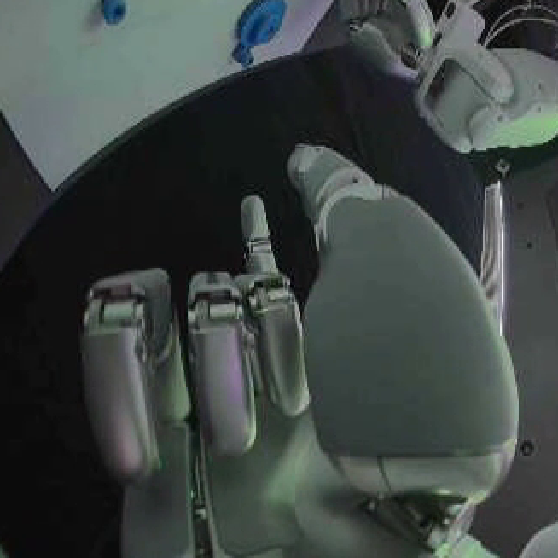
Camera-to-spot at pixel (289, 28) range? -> 23.3 cm
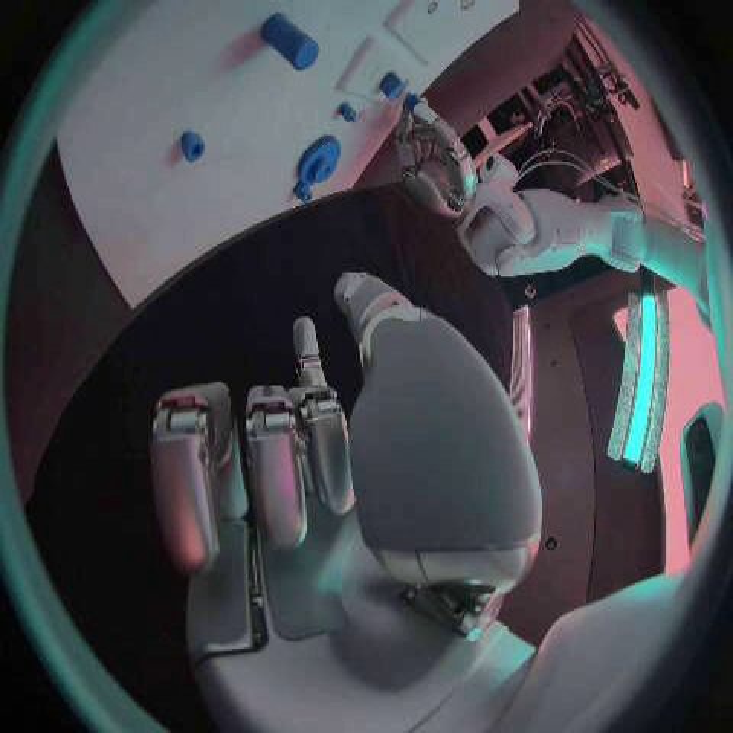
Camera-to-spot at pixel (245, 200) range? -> 17.2 cm
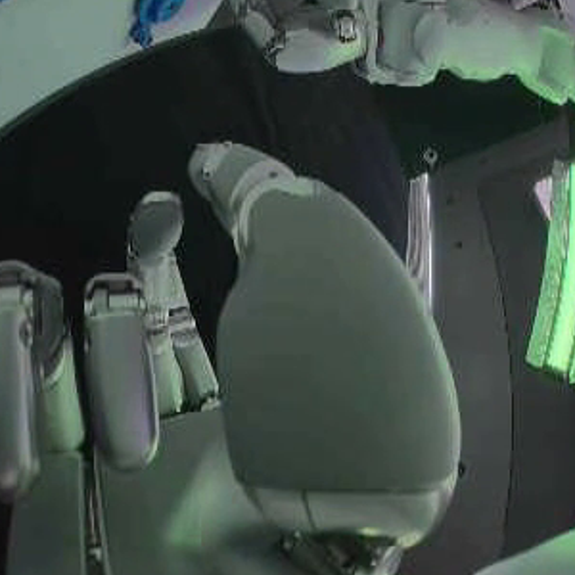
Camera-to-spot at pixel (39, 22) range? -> 7.3 cm
